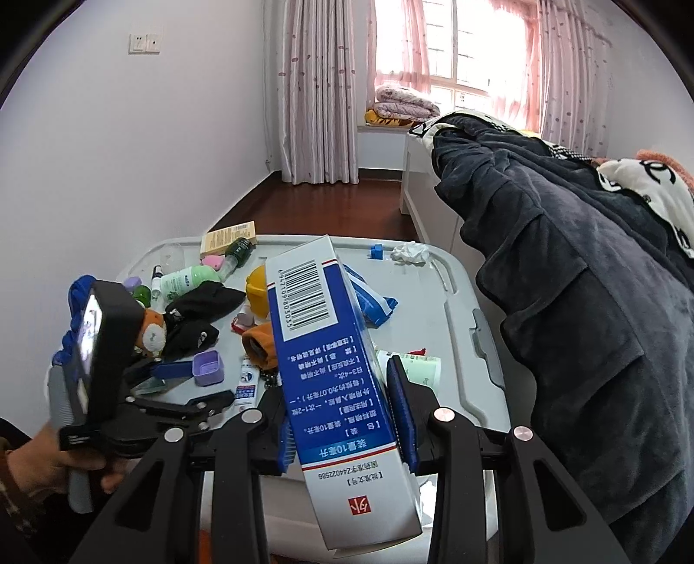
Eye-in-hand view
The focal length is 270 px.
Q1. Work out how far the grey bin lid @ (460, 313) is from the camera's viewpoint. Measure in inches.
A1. roughly 12.6 inches

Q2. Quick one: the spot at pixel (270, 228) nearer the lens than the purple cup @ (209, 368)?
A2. no

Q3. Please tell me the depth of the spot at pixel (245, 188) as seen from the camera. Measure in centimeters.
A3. roughly 146.6 centimeters

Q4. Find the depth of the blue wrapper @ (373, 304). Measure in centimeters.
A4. roughly 31.1 centimeters

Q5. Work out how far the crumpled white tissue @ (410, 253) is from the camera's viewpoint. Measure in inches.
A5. roughly 15.6 inches

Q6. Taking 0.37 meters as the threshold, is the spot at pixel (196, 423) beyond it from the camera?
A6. no

